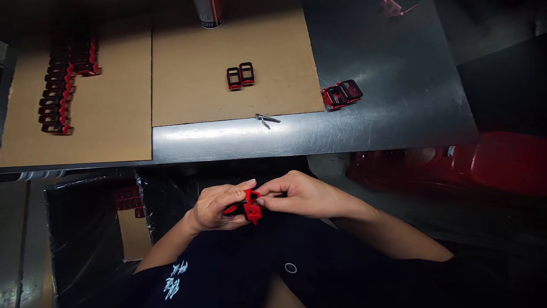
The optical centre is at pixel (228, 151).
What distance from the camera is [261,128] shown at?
31.3 centimetres

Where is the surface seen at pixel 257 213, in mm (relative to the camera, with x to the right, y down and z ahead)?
(39, 112, 183)

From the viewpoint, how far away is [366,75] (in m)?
0.305

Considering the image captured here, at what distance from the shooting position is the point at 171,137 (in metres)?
0.335

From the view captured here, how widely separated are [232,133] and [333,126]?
0.225m

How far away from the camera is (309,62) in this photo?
12.47 inches

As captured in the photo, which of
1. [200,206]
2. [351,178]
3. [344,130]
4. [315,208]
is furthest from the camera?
[351,178]

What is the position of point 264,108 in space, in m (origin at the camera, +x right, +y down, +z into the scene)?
(0.083, -0.134, 0.316)

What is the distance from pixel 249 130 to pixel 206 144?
111mm

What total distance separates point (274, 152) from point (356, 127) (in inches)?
7.46

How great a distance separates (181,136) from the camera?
332 mm

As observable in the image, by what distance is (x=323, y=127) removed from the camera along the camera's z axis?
11.83 inches

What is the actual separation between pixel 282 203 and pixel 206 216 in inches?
4.15

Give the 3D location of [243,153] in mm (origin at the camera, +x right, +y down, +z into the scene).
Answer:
(33, 7, 311)

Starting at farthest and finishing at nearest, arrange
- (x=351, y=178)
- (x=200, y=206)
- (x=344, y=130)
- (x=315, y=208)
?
(x=351, y=178) → (x=344, y=130) → (x=200, y=206) → (x=315, y=208)

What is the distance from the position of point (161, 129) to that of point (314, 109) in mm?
369

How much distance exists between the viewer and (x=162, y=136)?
0.337 m

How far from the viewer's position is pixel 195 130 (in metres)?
0.330

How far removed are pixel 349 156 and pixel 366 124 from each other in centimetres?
100.2

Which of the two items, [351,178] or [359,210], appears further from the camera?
[351,178]

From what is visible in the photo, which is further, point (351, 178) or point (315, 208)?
point (351, 178)

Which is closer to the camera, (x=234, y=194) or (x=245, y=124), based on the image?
(x=234, y=194)

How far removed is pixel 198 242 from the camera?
14.15 inches
